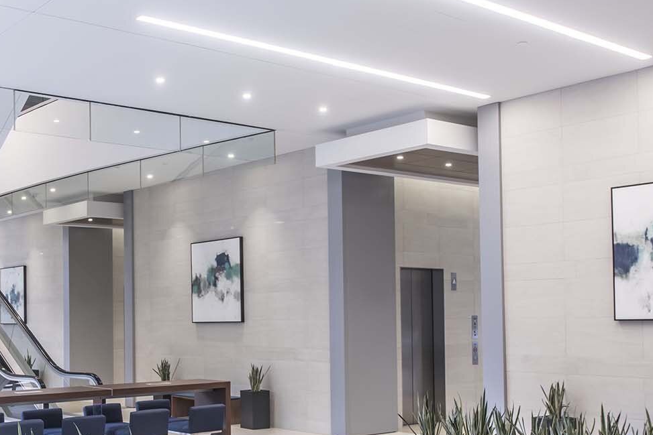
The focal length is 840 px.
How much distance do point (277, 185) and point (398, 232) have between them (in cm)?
178

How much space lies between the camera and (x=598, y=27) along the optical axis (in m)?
6.85

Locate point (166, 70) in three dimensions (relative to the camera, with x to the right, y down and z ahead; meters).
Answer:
(-1.39, -1.27, 7.34)

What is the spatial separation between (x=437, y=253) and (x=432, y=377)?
69.1 inches

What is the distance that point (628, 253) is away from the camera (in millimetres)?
7977

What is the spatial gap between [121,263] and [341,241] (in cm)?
732

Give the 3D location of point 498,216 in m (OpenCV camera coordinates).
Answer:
(1.75, 0.01, 8.95)

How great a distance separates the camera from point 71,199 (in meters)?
11.5

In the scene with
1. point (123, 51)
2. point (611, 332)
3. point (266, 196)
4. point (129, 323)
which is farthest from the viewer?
point (129, 323)

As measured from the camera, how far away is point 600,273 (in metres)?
8.18

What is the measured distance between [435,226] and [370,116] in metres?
3.16

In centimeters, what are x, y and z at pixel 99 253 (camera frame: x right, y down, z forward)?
(-437, 69, 1585)

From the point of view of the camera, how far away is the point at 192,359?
507 inches

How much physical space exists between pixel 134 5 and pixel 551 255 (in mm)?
4794

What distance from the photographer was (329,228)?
1086 centimetres

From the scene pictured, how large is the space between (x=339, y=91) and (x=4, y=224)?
39.2 feet

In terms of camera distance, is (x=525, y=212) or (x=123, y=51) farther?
(x=525, y=212)

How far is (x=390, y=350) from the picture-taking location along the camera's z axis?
1109cm

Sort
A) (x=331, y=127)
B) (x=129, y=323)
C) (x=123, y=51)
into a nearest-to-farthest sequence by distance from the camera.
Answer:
(x=123, y=51) < (x=331, y=127) < (x=129, y=323)

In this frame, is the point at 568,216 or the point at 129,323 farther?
the point at 129,323

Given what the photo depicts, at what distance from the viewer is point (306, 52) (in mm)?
7086

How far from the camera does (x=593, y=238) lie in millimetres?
8260

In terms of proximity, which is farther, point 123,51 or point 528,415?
point 528,415
